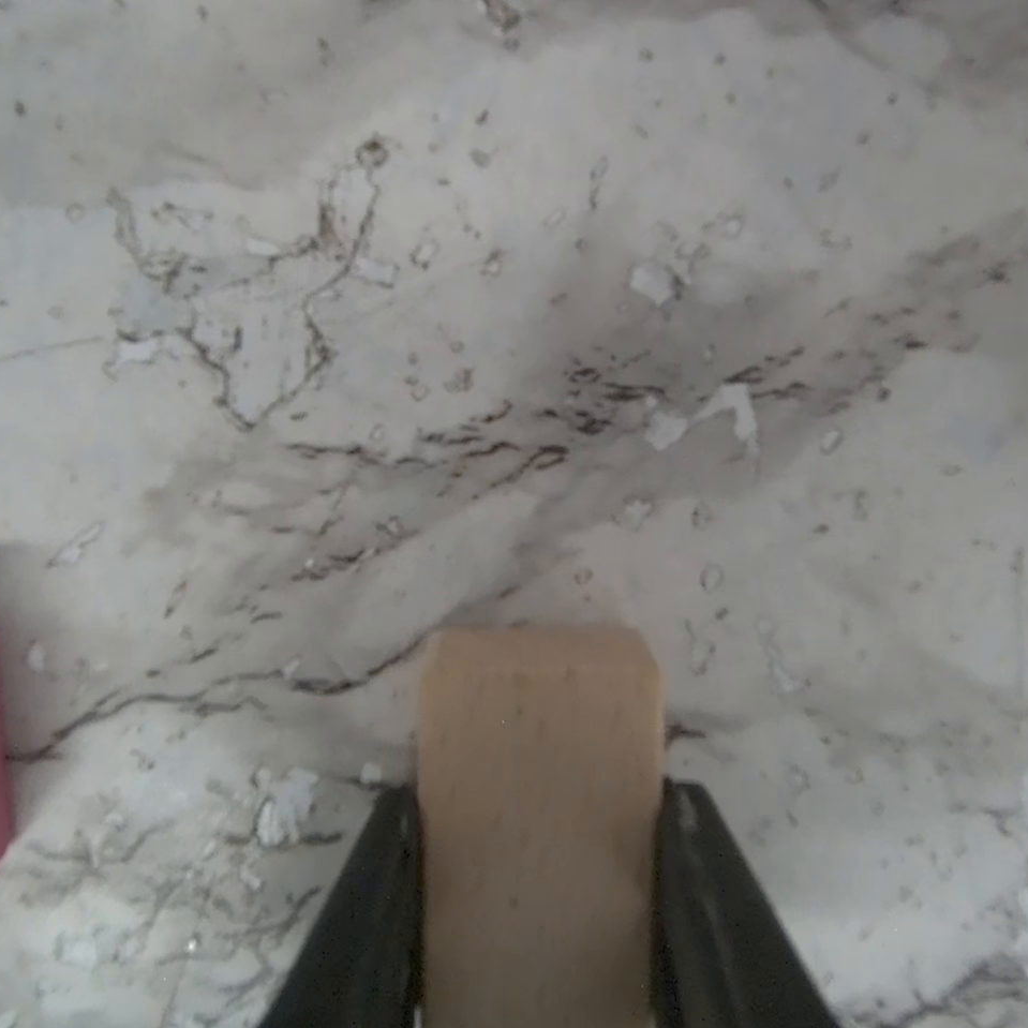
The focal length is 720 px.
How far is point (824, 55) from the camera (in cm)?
10.0
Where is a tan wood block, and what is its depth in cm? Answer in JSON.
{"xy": [537, 703], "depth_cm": 8.2}
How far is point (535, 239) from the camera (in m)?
0.10
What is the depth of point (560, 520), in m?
0.10
